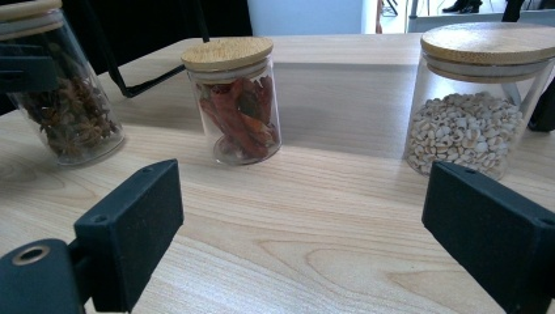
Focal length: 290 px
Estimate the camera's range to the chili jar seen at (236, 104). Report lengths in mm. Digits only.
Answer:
225
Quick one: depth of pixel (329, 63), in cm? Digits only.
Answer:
47.3
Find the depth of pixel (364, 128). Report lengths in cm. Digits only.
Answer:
28.4
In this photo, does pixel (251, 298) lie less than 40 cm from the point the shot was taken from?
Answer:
Yes.
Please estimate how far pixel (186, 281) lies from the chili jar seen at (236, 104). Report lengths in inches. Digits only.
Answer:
5.2
